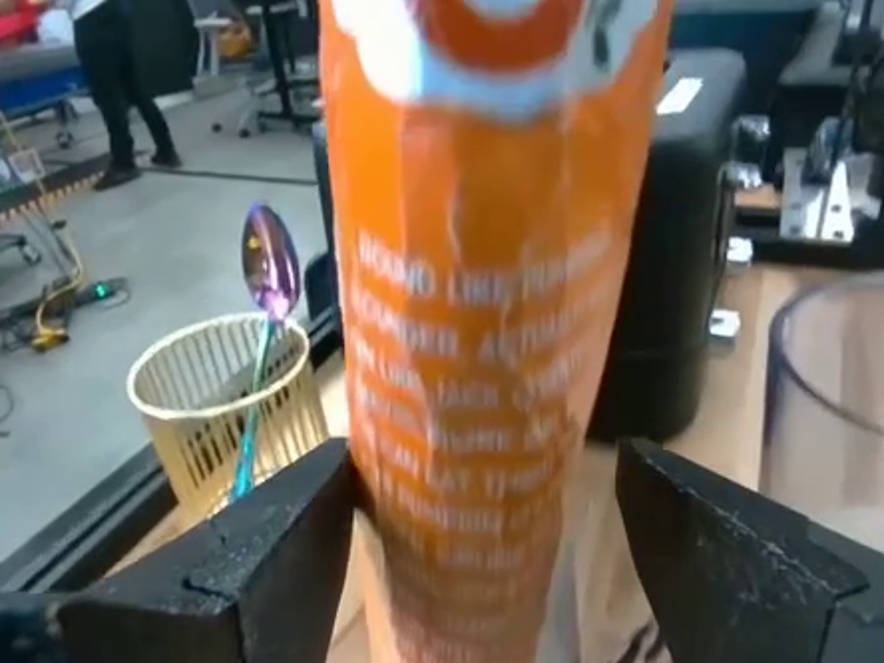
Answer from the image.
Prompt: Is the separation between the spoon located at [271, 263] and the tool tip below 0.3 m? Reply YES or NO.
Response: YES

